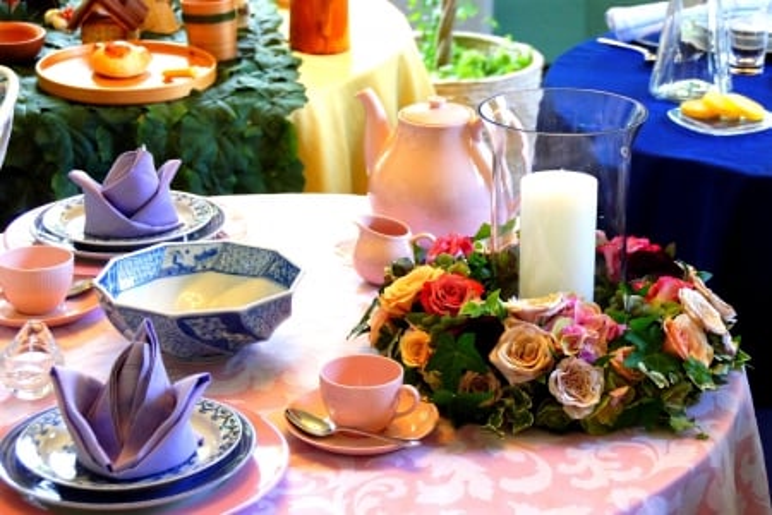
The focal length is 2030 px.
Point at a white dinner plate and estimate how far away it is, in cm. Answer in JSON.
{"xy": [69, 472], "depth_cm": 187.4}
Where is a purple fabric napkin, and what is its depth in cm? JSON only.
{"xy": [131, 412], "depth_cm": 189.2}
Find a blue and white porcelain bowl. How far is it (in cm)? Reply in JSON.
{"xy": [199, 296], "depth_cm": 225.3}
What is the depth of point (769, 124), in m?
3.075
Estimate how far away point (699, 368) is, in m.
2.008
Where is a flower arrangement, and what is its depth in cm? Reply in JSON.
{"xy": [556, 339], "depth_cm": 201.3}
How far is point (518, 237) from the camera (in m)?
2.154
